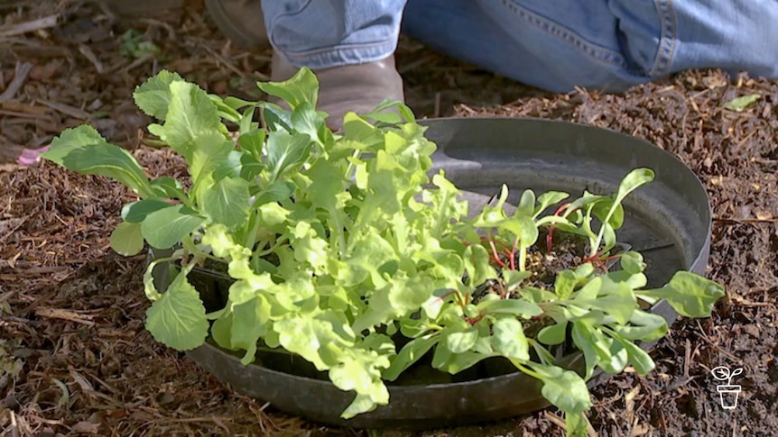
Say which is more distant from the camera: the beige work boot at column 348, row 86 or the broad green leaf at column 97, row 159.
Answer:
beige work boot
